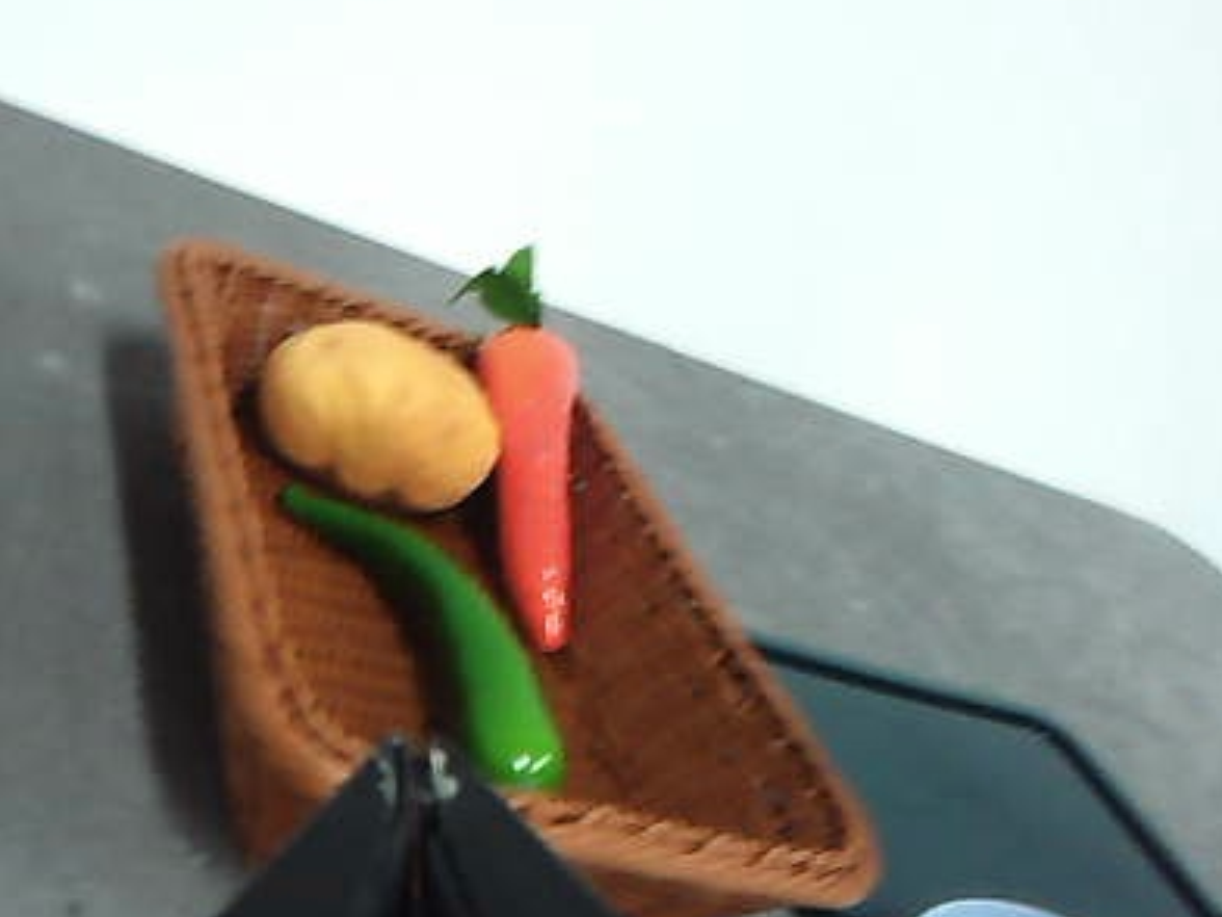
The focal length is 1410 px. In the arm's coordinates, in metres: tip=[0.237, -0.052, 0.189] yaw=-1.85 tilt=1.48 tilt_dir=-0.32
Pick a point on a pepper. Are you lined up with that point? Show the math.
Pepper: at (478, 640)
Spot straight below the gripper: below the image
Gap right in the image ≈ 0.081 m
Gap up in the image ≈ 0.264 m
Image right, in the arm's axes = (cos(yaw), sin(yaw)) = (cos(-1.85), sin(-1.85)) = (-0.276, -0.961)
Image up, in the arm's axes = (-sin(yaw), cos(yaw)) = (0.961, -0.276)
Move = gap right × image right + gap up × image up = 0.081 × (-0.276, -0.961) + 0.264 × (0.961, -0.276) = (0.231, -0.151) m
Goal = tip + move = (0.237, -0.052) + (0.231, -0.151) = (0.468, -0.203) m
Distance to move = √(0.231² + (-0.151)²) = 0.276 m
Lined up (within 0.02 m)? 0.276 ≥ 0.02, so no
